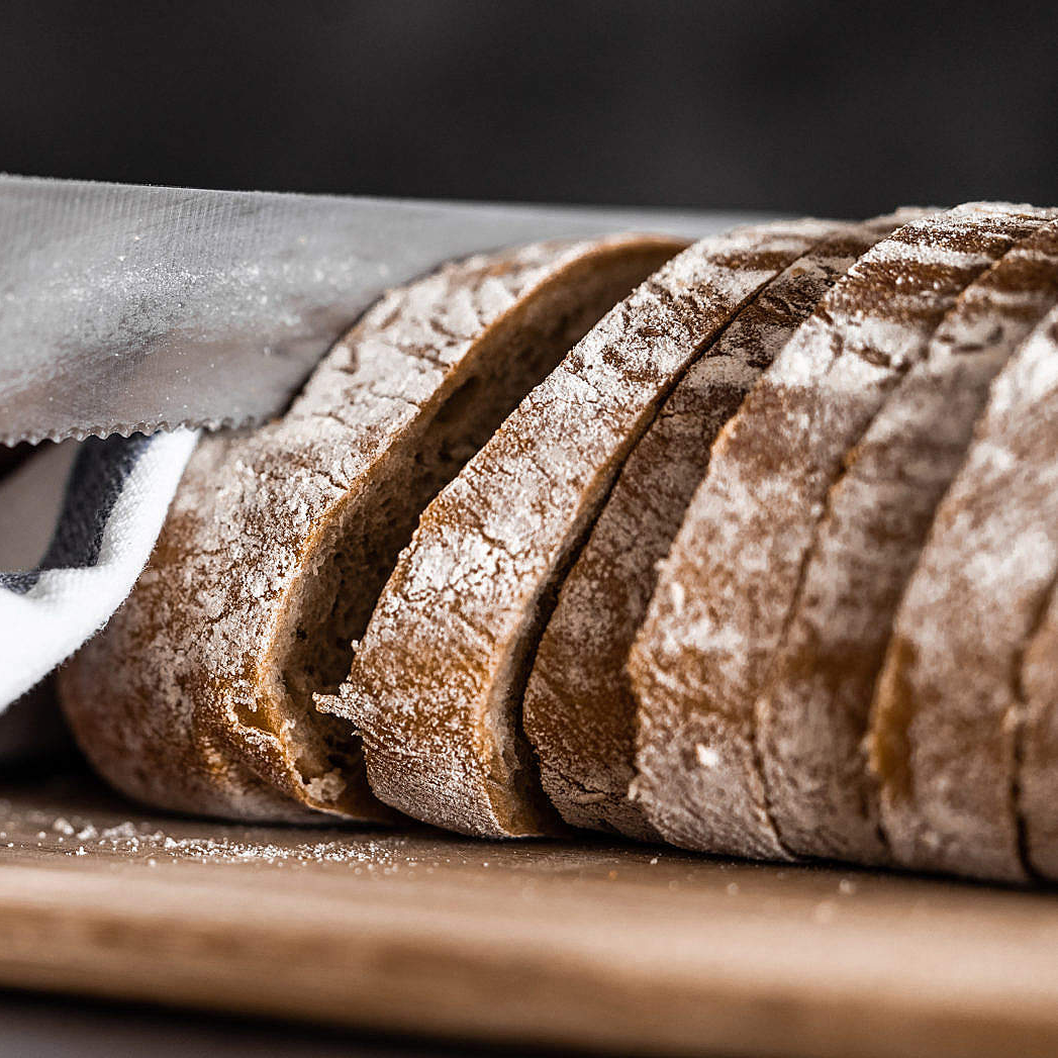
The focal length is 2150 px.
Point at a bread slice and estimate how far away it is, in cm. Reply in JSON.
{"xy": [776, 529], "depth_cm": 29.7}
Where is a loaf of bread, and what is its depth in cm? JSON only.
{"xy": [643, 538], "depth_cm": 31.2}
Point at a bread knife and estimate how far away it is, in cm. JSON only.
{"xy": [27, 300], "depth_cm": 35.1}
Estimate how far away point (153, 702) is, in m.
0.35
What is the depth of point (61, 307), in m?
0.35
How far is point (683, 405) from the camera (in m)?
0.32
